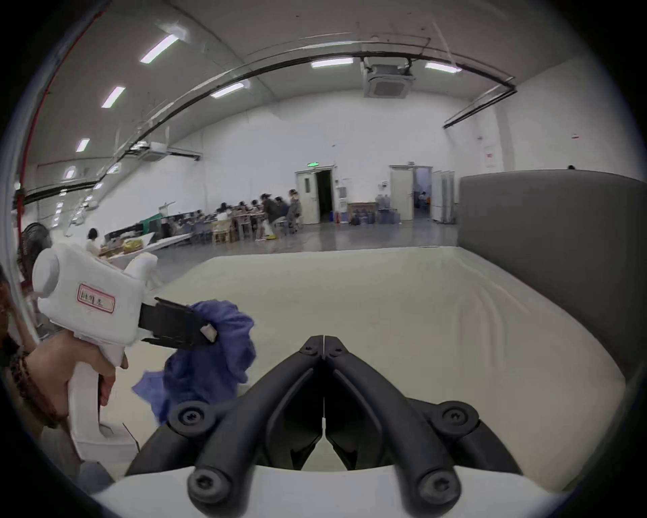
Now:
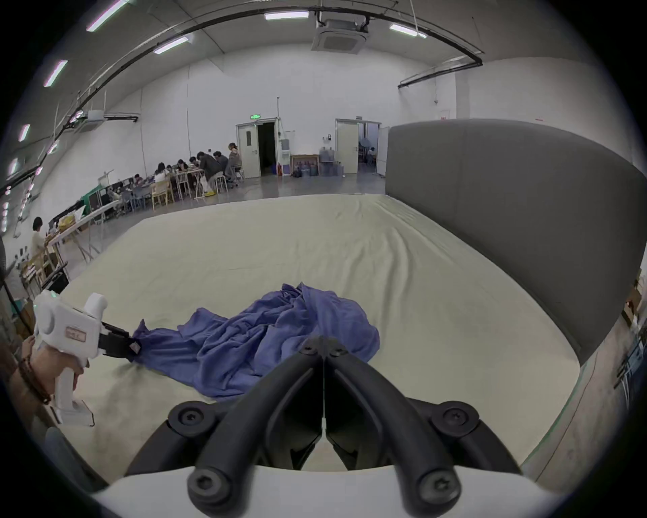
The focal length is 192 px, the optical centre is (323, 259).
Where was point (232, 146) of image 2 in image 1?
[292, 192]
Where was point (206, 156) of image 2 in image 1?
[269, 201]
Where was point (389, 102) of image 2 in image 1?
[437, 144]
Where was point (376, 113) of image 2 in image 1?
[426, 157]
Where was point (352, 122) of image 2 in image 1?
[404, 167]
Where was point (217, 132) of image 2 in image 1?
[276, 176]
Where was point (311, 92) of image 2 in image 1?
[364, 140]
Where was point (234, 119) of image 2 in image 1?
[292, 166]
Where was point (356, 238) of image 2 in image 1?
[453, 298]
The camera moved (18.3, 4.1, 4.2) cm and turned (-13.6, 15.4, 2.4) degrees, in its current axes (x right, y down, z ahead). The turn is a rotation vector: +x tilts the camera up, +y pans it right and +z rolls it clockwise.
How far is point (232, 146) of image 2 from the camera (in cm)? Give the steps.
In image 1: (292, 192)
Lens distortion: too large to triangulate
Depth by eye ~ 457.6 cm
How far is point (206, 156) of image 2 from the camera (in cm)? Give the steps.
In image 1: (269, 201)
Lens distortion: too large to triangulate
Depth by eye ~ 361.7 cm
